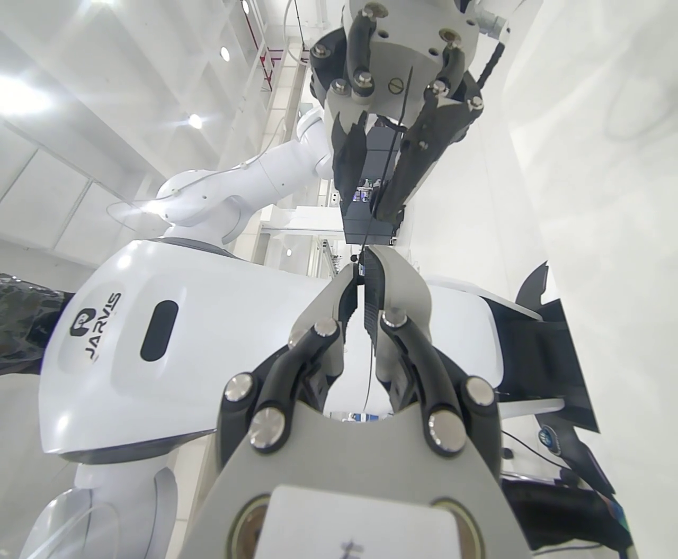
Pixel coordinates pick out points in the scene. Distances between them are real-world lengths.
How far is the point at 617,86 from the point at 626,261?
0.16 meters

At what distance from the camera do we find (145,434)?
10.58 inches

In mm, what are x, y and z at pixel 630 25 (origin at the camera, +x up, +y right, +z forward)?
(208, 239, 204)

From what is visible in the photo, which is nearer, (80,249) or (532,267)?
(532,267)

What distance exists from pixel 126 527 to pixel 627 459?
0.55 m

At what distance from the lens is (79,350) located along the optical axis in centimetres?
26.0

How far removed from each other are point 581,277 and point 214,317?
1.397ft

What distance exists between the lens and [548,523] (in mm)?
616

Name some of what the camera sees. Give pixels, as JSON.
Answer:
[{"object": "thin black zip tie", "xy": [407, 95]}]

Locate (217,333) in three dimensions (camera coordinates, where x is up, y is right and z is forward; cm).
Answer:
(-9.1, -18.0, 29.8)

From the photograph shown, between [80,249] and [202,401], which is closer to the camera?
[202,401]

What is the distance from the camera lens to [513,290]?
4.774ft

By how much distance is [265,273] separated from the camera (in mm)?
363

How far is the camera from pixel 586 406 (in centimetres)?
50.5

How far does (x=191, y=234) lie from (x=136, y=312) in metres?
0.17

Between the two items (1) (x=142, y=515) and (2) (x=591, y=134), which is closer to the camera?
(2) (x=591, y=134)

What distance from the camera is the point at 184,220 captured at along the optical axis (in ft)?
1.31

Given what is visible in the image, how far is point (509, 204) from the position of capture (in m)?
1.53
